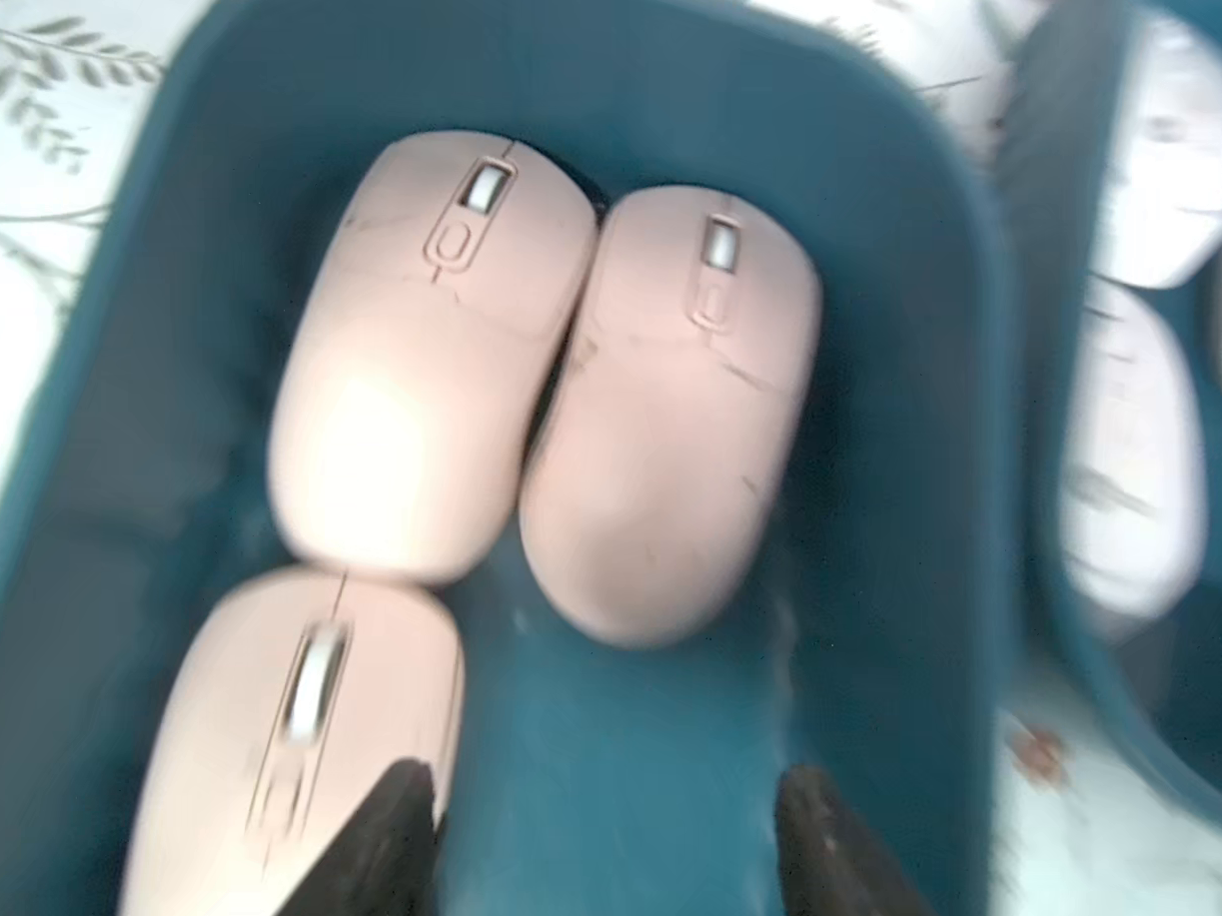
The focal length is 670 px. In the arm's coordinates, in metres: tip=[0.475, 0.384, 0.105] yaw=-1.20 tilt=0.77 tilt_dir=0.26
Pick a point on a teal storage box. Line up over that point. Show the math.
Teal storage box: at (609, 882)
Going straight down, the gripper lands at: (572, 732)
Gap right in the image ≈ 0.010 m
Gap up in the image ≈ -0.032 m
Image right, in the arm's axes = (cos(yaw), sin(yaw)) = (cos(-1.20), sin(-1.20)) = (0.362, -0.932)
Image up, in the arm's axes = (-sin(yaw), cos(yaw)) = (0.932, 0.362)
Move = gap right × image right + gap up × image up = 0.010 × (0.362, -0.932) + (-0.032) × (0.932, 0.362) = (-0.026, -0.021) m
Target = tip + move = (0.475, 0.384) + (-0.026, -0.021) = (0.449, 0.363) m
Length of the move = √((-0.026)² + (-0.021)²) = 0.033 m
Lined up before the move (within 0.02 m)? 0.033 ≥ 0.02, so no
